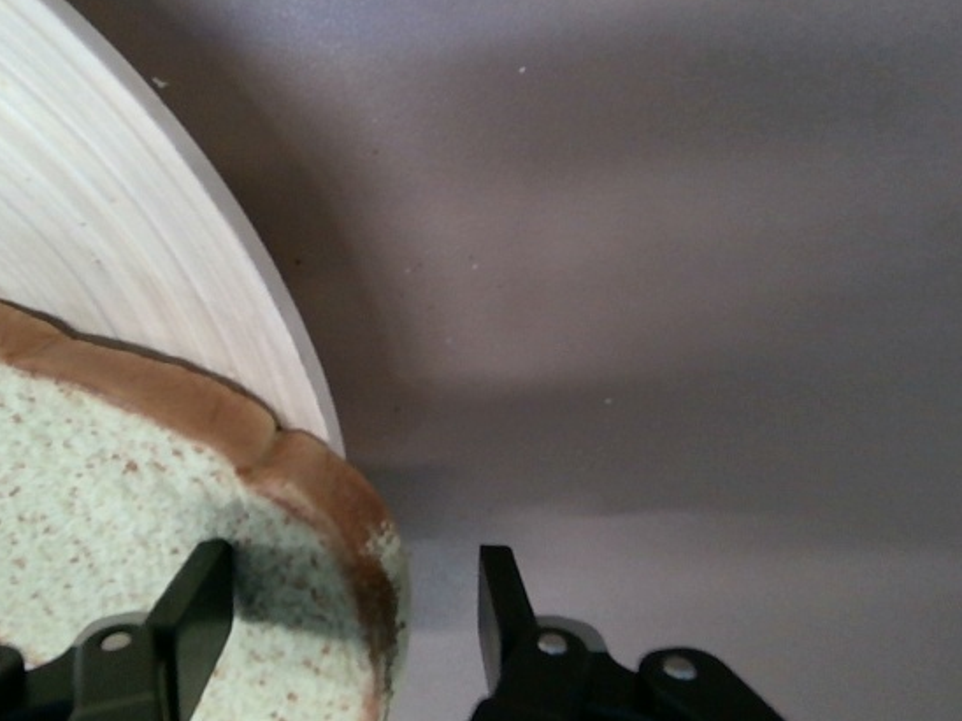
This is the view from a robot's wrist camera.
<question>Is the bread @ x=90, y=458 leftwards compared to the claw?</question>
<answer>yes</answer>
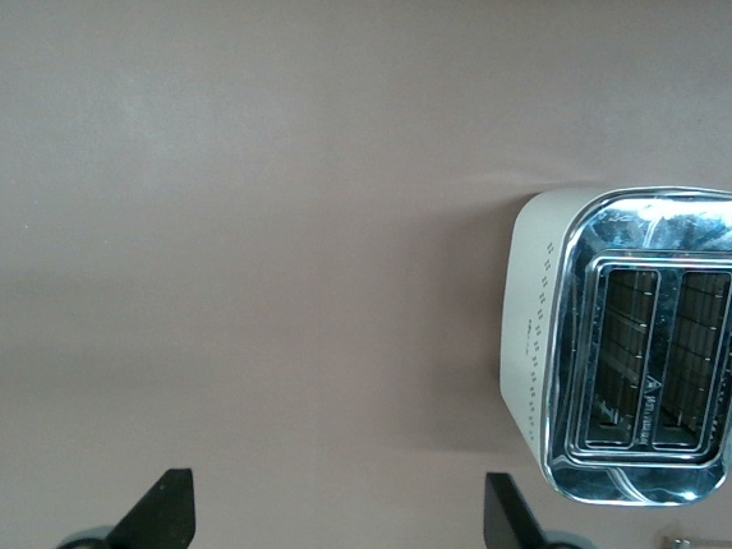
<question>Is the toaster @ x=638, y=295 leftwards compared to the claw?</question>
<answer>no</answer>
